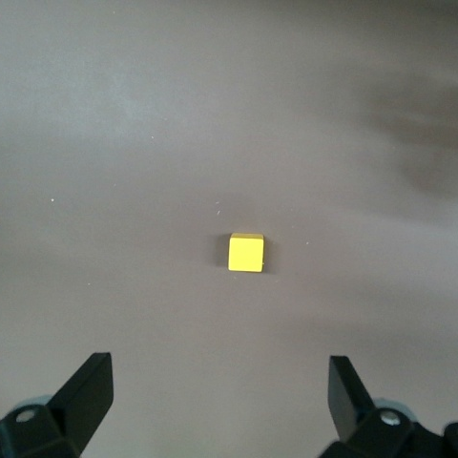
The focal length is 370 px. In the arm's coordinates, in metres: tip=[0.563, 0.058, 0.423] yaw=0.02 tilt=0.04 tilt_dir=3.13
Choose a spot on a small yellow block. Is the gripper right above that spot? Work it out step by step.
Small yellow block: at (244, 245)
Spot straight below the gripper: (249, 240)
Offset right in the picture ~ -0.006 m
Offset up in the picture ~ -0.008 m
Picture right, in the arm's axes = (cos(yaw), sin(yaw)) = (cos(0.02), sin(0.02)) = (1.000, 0.020)
Picture up, in the arm's axes = (-sin(yaw), cos(yaw)) = (-0.020, 1.000)
Move = offset right * picture right + offset up * picture up = -0.006 * (1.000, 0.020) + (-0.008) * (-0.020, 1.000) = (-0.006, -0.008) m
Goal = tip + move = (0.563, 0.058) + (-0.006, -0.008) = (0.557, 0.050) m
Distance to move = sqrt((-0.006)**2 + (-0.008)**2) = 0.010 m
Lined up (within 0.02 m)? 0.010 < 0.02, so yes
